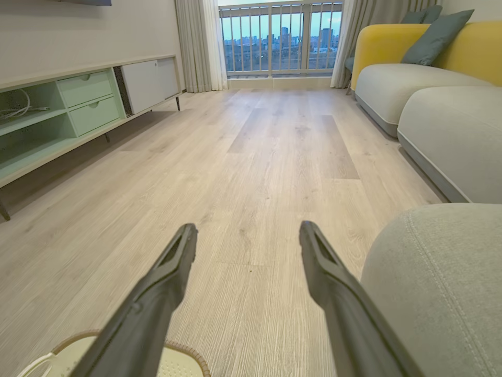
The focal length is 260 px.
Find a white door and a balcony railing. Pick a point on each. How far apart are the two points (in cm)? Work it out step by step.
White door: at (150, 84), depth ≈ 209.5 cm
Balcony railing: at (278, 47), depth ≈ 363.6 cm
Offset across the image ≈ 167.6 cm
Depth offset = 363.6 - 209.5 = 154.1 cm
Distance = √(offset across the image² + depth offset²) = √(167.6² + 154.1²) = 227.7 cm
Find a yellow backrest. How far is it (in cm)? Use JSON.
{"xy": [498, 47], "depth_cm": 151.0}
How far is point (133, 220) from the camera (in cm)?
106.5
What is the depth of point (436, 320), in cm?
28.9
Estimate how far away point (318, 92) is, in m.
3.178
